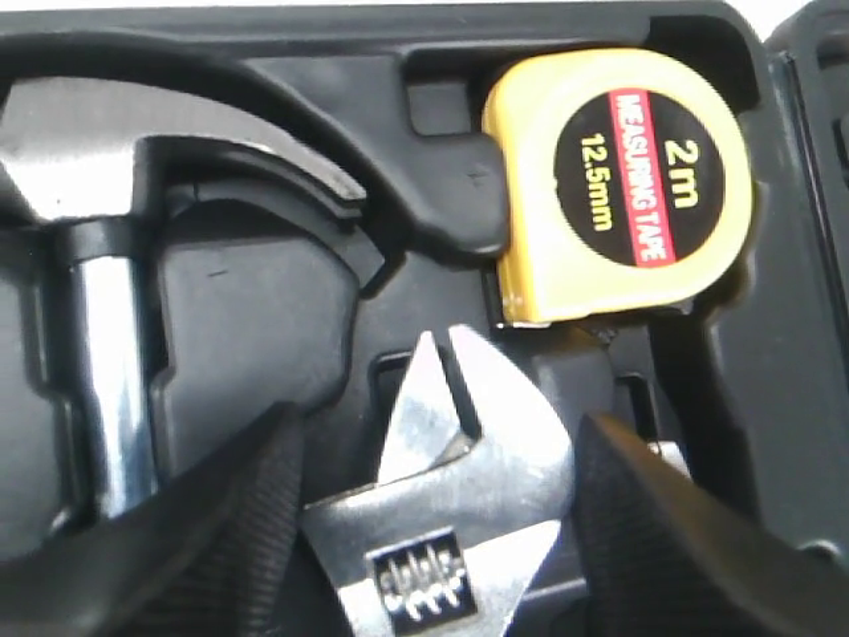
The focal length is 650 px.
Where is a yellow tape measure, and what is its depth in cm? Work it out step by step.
Pixel: (625, 185)
Edges: (606, 49), (633, 307)
Span in the image = √((633 − 606)² + (307 − 49)²) = 259 px
Real span ≈ 5.7 cm
Distance = focal length × real span / span in the image = 650 × 5.7 / 259 = 14.3 cm
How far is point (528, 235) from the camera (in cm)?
13.6
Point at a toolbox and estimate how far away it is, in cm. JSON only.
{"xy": [239, 319], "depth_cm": 12.6}
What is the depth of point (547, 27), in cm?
14.4
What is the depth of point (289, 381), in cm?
12.7
